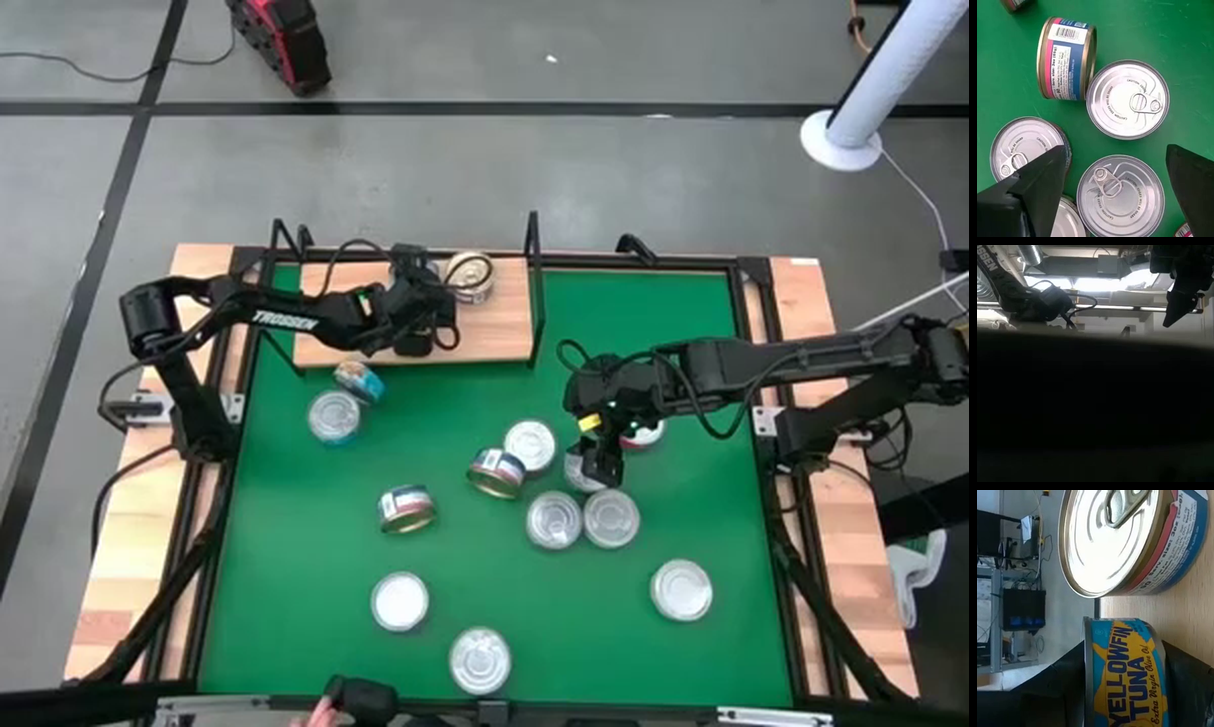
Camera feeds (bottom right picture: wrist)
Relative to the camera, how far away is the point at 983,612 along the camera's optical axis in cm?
276.5

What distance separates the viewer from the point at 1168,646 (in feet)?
0.297

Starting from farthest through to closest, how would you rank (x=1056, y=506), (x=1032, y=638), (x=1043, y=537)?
1. (x=1032, y=638)
2. (x=1043, y=537)
3. (x=1056, y=506)

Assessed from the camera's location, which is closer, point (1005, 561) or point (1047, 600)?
point (1047, 600)

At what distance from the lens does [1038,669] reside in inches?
107.88

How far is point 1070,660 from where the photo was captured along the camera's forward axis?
77mm

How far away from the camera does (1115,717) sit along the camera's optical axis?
69mm

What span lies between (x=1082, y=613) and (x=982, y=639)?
1.605 metres

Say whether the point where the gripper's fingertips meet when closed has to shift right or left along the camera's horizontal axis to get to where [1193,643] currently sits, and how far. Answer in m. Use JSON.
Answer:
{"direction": "right", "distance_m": 0.033}

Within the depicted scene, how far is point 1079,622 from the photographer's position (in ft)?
6.303

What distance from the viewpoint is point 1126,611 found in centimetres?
14.5

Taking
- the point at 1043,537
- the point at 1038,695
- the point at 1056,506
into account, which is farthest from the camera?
the point at 1043,537

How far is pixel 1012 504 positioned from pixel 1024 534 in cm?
110.2

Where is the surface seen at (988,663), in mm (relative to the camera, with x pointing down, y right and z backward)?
(649, -1257, -2562)

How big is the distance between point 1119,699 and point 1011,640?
3.077m

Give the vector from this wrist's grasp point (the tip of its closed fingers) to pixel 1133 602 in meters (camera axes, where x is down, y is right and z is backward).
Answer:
(-0.024, 0.009, -0.030)

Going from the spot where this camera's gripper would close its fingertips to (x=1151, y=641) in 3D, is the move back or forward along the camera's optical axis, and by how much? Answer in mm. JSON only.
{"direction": "back", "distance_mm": 23}

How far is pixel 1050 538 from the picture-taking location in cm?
238.8

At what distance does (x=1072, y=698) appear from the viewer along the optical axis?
0.061 m

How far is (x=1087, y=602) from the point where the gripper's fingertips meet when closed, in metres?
1.698

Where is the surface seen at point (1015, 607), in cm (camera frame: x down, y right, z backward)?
(-1.8, -87.8, -237.7)

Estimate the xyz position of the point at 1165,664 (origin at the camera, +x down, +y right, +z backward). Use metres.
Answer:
(0.022, 0.027, -0.082)

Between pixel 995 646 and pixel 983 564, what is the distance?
4.047ft

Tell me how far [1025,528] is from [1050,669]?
9.572 ft

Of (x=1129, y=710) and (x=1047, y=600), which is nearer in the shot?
(x=1129, y=710)

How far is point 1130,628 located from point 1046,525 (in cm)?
264.9

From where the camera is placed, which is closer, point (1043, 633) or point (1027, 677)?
point (1043, 633)
